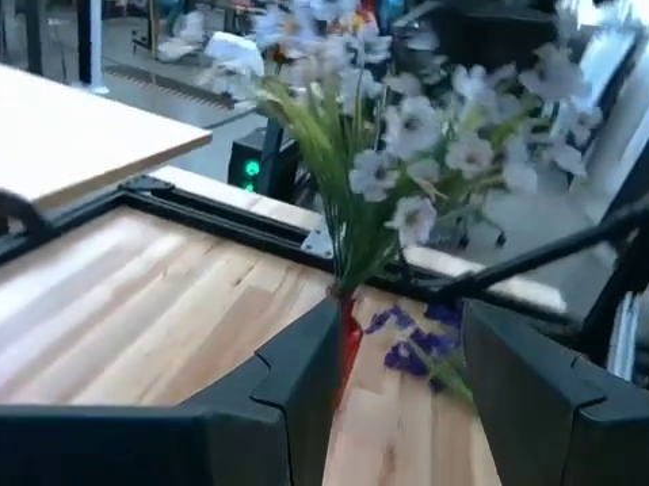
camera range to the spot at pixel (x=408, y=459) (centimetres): 39.4
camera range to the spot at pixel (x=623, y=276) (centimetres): 54.1
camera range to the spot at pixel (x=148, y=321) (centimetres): 48.5
